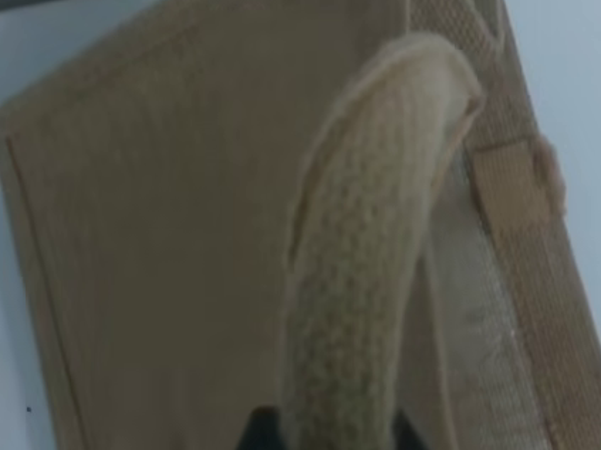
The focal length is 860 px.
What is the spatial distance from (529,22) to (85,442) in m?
0.32

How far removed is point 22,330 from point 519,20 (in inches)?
12.15

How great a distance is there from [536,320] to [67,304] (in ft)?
0.78

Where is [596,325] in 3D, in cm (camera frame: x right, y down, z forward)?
(14.3, 4.9, 42.0)

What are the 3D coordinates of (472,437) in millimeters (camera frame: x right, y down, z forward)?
(80, 100, 403)

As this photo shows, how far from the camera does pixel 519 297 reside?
0.41 m

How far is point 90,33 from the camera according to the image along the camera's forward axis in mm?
496

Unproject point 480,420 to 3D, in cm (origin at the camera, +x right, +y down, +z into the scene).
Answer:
(8.4, 9.2, 40.4)

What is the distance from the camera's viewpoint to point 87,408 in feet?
1.46

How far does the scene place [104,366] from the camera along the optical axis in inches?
17.33

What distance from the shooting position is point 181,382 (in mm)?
417

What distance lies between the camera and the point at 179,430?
1.368 ft

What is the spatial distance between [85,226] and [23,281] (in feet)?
0.17

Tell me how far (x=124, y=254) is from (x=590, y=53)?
10.19 inches

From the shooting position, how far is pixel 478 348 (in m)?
0.41

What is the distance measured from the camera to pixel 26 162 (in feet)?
1.53

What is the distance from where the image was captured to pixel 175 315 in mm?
420

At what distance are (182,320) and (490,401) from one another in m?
0.15
